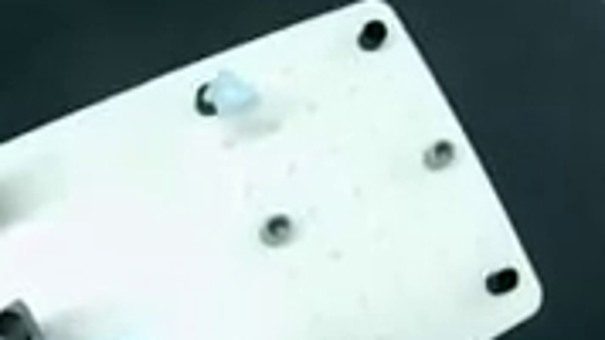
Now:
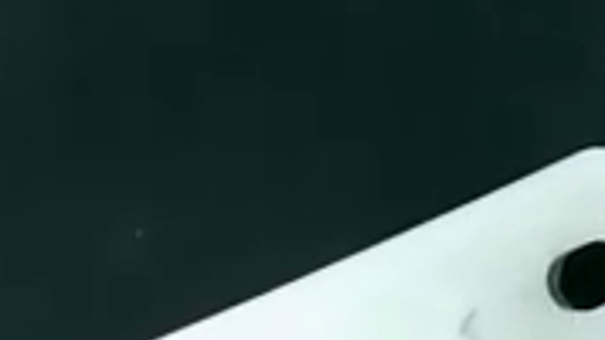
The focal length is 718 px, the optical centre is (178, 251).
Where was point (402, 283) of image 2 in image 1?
[299, 38]
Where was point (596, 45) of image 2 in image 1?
out of view
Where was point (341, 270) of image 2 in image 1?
[275, 32]
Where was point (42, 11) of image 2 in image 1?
out of view
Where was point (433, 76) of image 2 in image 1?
out of view
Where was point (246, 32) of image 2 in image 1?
out of view
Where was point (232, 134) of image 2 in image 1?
out of view
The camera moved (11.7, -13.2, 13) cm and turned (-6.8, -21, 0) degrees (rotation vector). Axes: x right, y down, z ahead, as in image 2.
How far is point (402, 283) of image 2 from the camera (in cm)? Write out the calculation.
Same point in image 1: (299, 38)
Lens distortion: too large to triangulate
Depth ≈ 12.0 cm
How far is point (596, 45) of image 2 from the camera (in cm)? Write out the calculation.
Same point in image 1: out of view, so can't triangulate
Depth ≈ 11.8 cm
